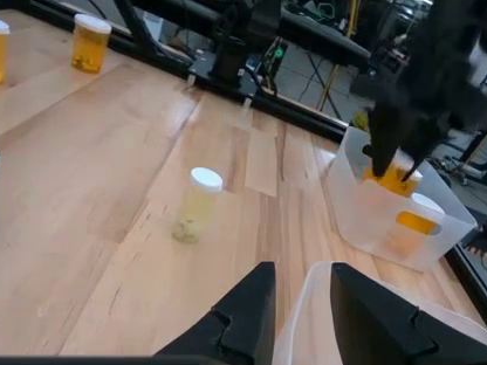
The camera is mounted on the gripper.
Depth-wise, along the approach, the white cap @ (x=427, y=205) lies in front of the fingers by 307 mm.
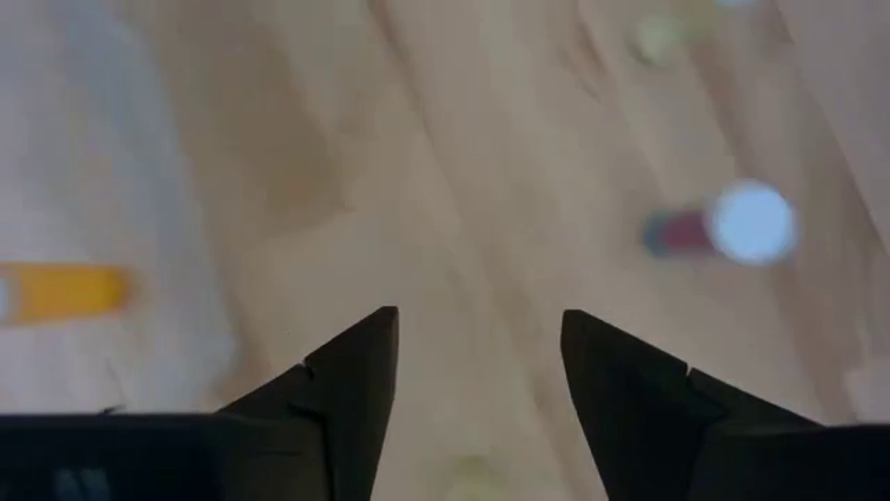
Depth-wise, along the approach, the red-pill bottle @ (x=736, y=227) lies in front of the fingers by 47 mm.
